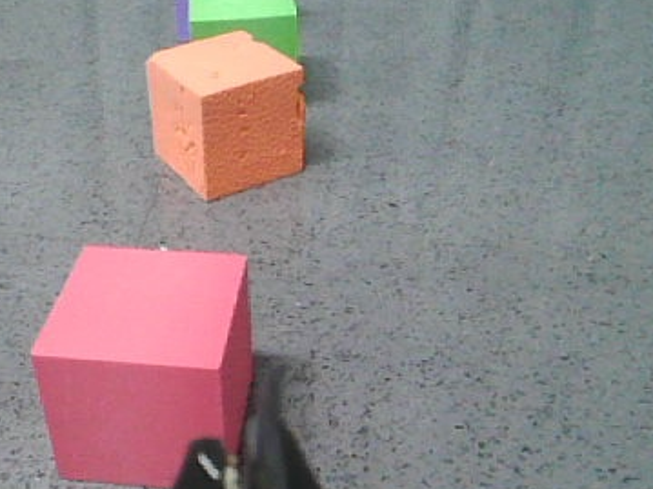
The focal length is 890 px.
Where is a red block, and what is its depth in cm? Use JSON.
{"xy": [142, 353], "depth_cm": 28.2}
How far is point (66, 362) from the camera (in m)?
0.283
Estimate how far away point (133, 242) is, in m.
0.435
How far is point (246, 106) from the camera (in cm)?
44.2
